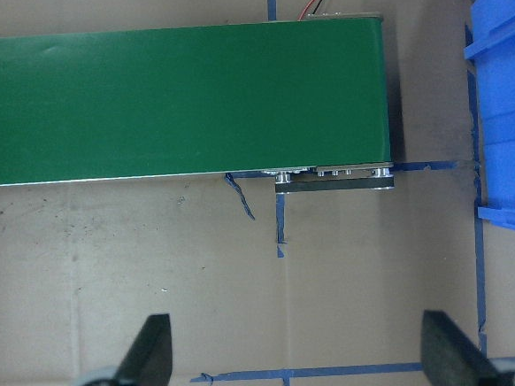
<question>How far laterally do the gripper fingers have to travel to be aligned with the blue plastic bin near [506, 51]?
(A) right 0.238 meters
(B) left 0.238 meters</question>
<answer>A</answer>
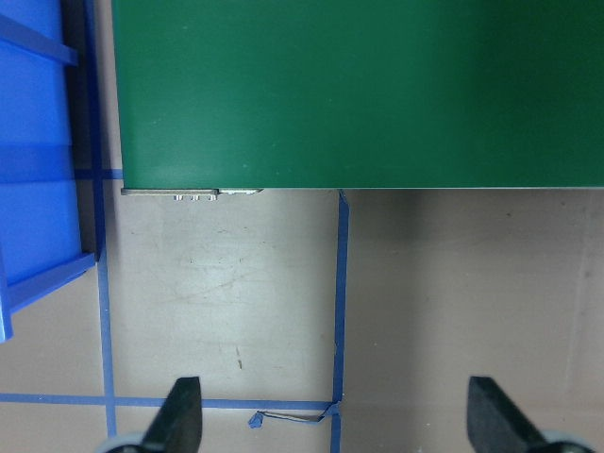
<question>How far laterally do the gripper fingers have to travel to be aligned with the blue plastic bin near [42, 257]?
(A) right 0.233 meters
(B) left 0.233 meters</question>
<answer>B</answer>
